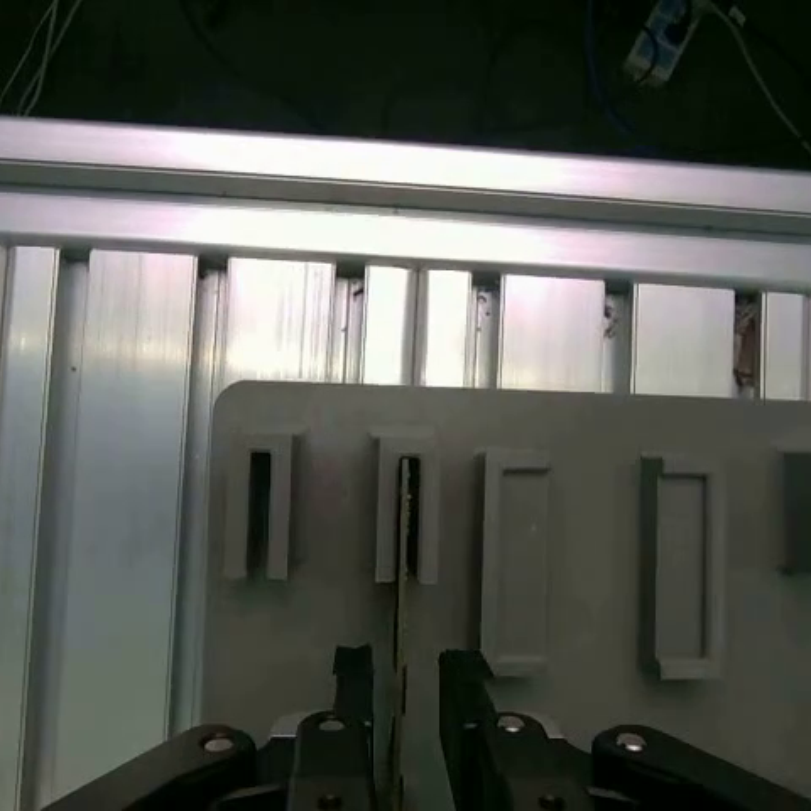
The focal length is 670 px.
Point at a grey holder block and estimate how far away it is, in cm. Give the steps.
Location: (681, 490)
Opposite edges: (682, 460), (682, 680)
Apparent size = 680 − 460 = 220 px
Physical size ≈ 5.7 cm
Distance from the camera = focal length × physical size ÷ apparent size = 670 × 5.7 ÷ 220 = 17.4 cm
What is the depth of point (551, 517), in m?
0.185
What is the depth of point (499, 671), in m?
0.171
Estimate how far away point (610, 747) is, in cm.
10.6
